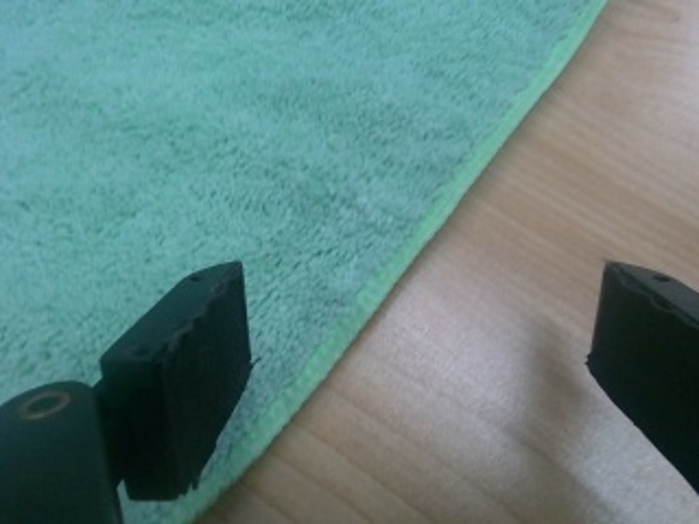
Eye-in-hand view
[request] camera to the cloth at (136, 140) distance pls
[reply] ~144 mm.
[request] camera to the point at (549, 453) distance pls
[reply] ~103 mm.
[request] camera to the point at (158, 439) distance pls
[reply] ~66 mm.
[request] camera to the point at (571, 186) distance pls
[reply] ~129 mm.
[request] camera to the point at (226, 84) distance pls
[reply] ~151 mm.
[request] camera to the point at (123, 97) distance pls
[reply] ~151 mm.
